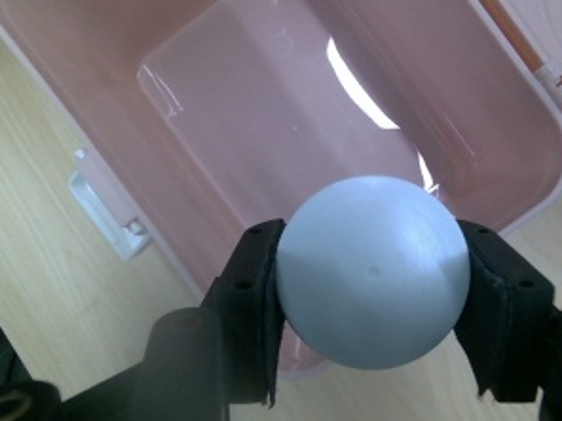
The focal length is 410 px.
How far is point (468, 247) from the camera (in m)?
0.090
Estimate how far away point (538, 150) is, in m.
0.182
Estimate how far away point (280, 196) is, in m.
0.288
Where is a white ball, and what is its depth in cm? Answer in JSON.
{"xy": [371, 262], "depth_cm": 8.2}
